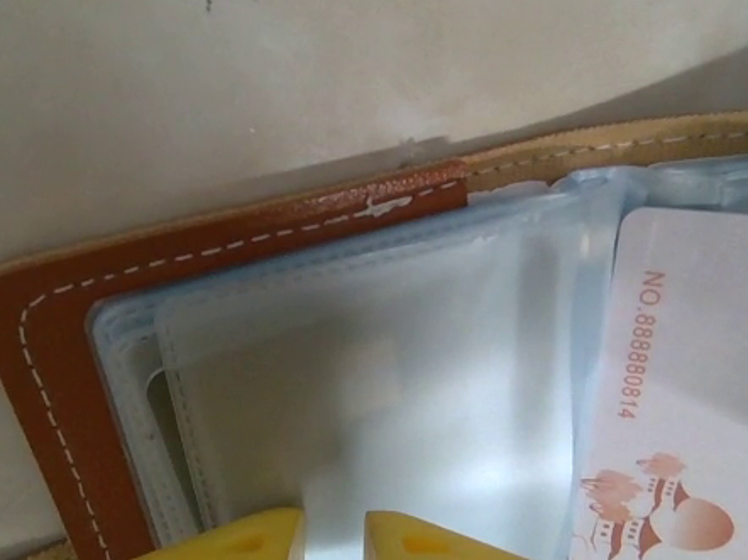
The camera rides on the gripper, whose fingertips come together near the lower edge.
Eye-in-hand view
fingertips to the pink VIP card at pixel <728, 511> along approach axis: 1.1 cm
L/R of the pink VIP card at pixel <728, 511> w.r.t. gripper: Right
